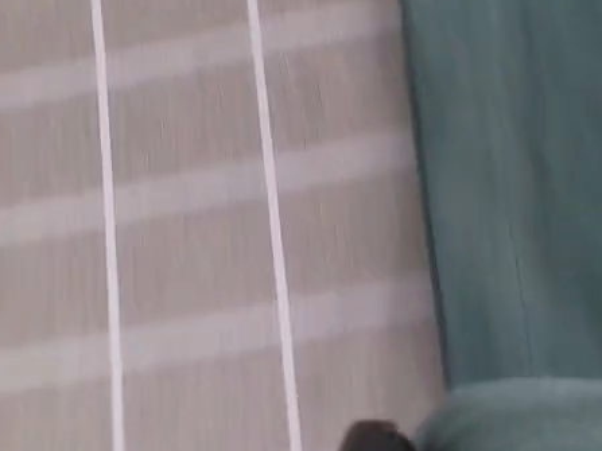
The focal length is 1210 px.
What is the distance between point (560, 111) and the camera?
0.322 m

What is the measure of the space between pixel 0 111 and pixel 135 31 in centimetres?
4.7

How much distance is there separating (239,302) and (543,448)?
236 mm

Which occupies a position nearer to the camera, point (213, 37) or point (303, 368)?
point (303, 368)

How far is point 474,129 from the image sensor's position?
1.080 ft

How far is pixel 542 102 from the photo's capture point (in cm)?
32.5

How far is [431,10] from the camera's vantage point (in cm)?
34.2

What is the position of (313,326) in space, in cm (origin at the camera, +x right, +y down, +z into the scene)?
(0.3, 2.7, 32.8)

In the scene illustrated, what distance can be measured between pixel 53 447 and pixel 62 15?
130 millimetres

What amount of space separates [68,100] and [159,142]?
3.3cm

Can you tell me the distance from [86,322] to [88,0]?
100 mm

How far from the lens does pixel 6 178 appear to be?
0.366 metres

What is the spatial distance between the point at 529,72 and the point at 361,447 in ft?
0.771

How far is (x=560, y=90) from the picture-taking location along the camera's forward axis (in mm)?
324

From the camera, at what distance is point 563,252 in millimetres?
312

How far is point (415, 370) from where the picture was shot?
0.317m

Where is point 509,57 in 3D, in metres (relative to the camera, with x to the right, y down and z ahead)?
(0.057, -0.047, 0.331)

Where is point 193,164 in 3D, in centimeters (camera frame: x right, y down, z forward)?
(-3.1, -1.7, 35.1)

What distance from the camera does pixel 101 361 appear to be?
34.2 centimetres
